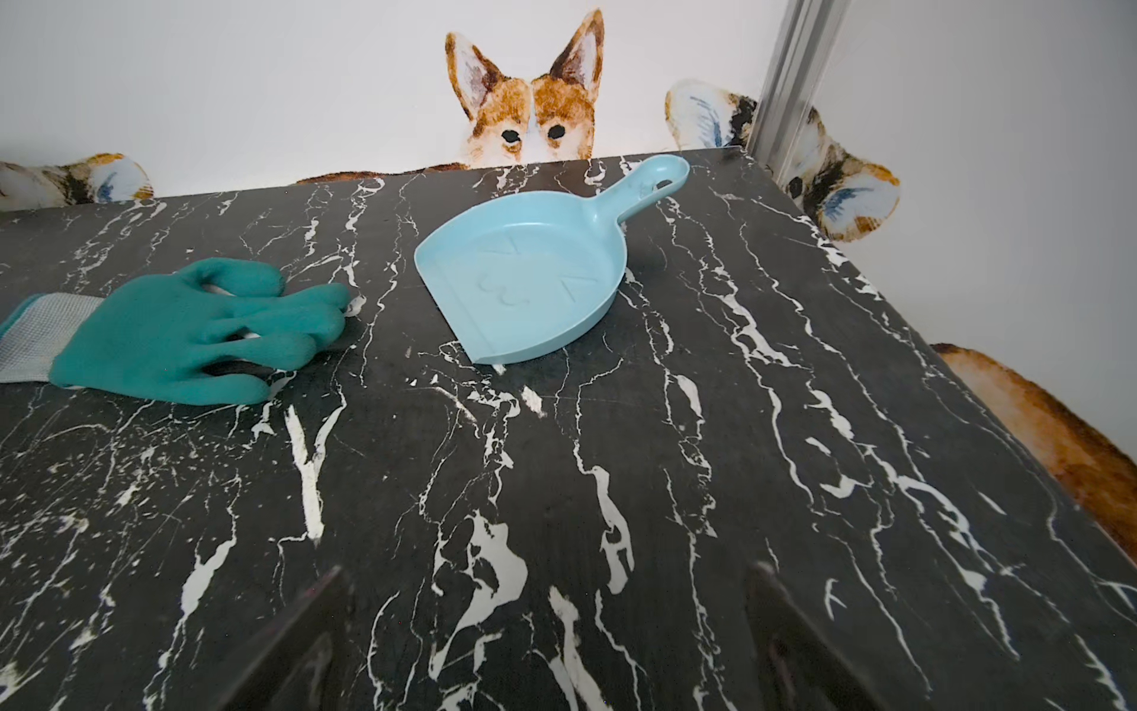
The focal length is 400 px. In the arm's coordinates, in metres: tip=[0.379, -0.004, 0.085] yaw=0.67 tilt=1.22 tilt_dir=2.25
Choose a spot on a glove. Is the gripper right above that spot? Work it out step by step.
Glove: at (136, 342)
Going straight down, the gripper lands at: (561, 652)
Offset right in the picture ~ -0.246 m
Offset up in the picture ~ 0.137 m
Picture right, in the arm's axes = (cos(yaw), sin(yaw)) = (cos(0.67), sin(0.67)) = (0.784, 0.621)
Picture up, in the arm's axes = (-sin(yaw), cos(yaw)) = (-0.621, 0.784)
Move = offset right * picture right + offset up * picture up = -0.246 * (0.784, 0.621) + 0.137 * (-0.621, 0.784) = (-0.278, -0.045) m
New position = tip + move = (0.379, -0.004) + (-0.278, -0.045) = (0.101, -0.049) m
Length of the move = sqrt((-0.278)**2 + (-0.045)**2) = 0.282 m
Lined up (within 0.02 m)? 0.282 >= 0.02, so no
